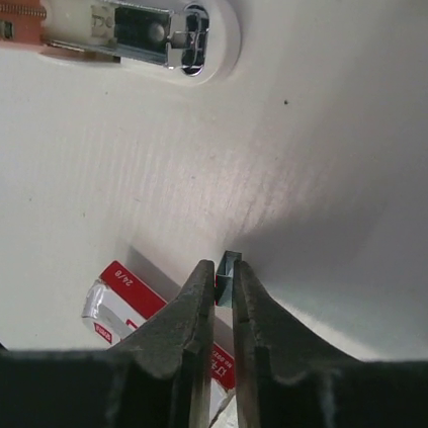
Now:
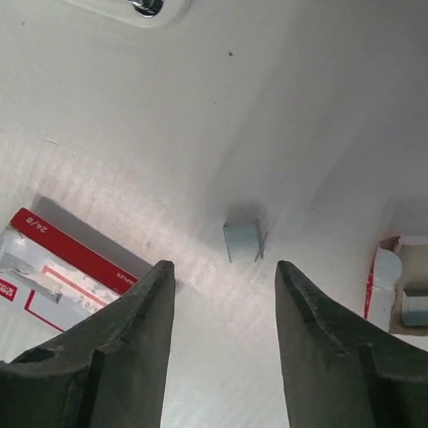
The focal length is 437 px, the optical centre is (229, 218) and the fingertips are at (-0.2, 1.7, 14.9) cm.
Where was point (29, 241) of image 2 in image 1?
[115, 295]
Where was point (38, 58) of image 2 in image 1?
[119, 123]
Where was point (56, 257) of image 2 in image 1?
[135, 312]
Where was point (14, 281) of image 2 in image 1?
[108, 328]
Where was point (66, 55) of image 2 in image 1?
[138, 118]
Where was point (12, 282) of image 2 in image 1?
[107, 328]
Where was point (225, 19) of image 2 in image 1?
[274, 64]
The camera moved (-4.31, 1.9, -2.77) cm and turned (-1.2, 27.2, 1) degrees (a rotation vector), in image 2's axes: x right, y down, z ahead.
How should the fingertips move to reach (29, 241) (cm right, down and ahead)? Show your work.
Match in image 1: (115, 295)
Lens distortion: small
Without the rotation = (115, 295) rotated by (1.2, -27.2, -1) degrees = (-159, 312)
Shift in x = -159 - 29 = -188 px
Pixels from centre = -159 - 229 = -388 px
Depth = (focal length · move right - pixels from centre · move ahead) / shift = (437 · (-4.31) - (-388) · (-2.77)) / (-188) = (-1883.47 - 1074.76) / (-188) = -2958.23 / (-188) = 15.7 cm
Right of the camera = (x - centre x) · depth / focal length = (29 - 229) · 15.7 / 437 = -7.2 cm
Down from the camera = (y - centre y) · depth / focal length = (241 - 218) · 15.7 / 437 = 0.8 cm
Offset = (right, down, depth) - fingertips = (-7.2, 0.8, 15.7) - (-0.2, 1.7, 14.9) = (-7.0, -0.9, 0.8) cm
Between the fingers? no
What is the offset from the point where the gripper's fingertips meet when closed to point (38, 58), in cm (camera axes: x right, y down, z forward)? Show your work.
Match in image 1: (119, 123)
Lens distortion: small
Without the rotation = (119, 123) rotated by (1.2, -27.2, -1) degrees = (-160, 88)
Shift in x = -160 - 38 = -198 px
Pixels from centre = -160 - 229 = -389 px
Depth = (focal length · move right - pixels from centre · move ahead) / shift = (437 · (-4.31) - (-389) · (-2.77)) / (-198) = (-1883.47 - 1077.53) / (-198) = -2961 / (-198) = 15.0 cm
Right of the camera = (x - centre x) · depth / focal length = (38 - 229) · 15.0 / 437 = -6.6 cm
Down from the camera = (y - centre y) · depth / focal length = (58 - 218) · 15.0 / 437 = -5.5 cm
Offset = (right, down, depth) - fingertips = (-6.6, -5.5, 15.0) - (-0.2, 1.7, 14.9) = (-6.4, -7.2, 0.1) cm
Between the fingers? no
